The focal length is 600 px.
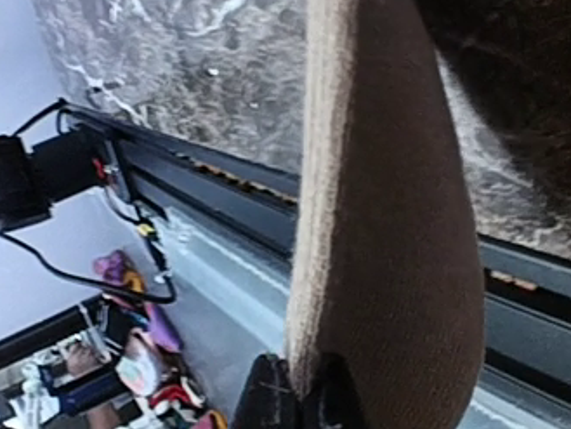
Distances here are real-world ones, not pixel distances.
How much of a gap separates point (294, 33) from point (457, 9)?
0.239 feet

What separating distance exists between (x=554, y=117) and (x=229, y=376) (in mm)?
418

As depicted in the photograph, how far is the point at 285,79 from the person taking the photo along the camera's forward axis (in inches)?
8.03

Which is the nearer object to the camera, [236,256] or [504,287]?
[504,287]

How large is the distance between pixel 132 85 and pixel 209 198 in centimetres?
10.8

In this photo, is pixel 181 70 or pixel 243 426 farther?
pixel 181 70

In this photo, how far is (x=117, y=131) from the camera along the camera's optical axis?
47.8 cm

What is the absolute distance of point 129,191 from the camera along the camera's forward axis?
51.2cm

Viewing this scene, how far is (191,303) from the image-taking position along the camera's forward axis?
485 millimetres

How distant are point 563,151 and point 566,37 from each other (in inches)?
1.00

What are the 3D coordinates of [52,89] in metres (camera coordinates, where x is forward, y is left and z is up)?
(0.728, 0.306, 0.158)

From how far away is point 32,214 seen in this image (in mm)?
520

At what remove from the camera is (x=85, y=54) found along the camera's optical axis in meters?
0.483

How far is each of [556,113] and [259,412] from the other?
0.086 m

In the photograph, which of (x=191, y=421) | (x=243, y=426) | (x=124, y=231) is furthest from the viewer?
(x=191, y=421)

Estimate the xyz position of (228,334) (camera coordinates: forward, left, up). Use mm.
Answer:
(428, 41, -88)

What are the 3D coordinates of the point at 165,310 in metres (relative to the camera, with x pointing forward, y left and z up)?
(0.620, 0.126, -0.103)

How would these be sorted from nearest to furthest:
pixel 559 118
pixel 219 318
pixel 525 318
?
pixel 559 118
pixel 525 318
pixel 219 318

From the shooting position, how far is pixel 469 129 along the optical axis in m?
0.138

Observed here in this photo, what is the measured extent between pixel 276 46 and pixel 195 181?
0.161 meters

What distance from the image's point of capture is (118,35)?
0.362m

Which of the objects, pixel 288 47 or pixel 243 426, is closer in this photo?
pixel 243 426

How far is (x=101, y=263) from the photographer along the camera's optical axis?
73.1 centimetres
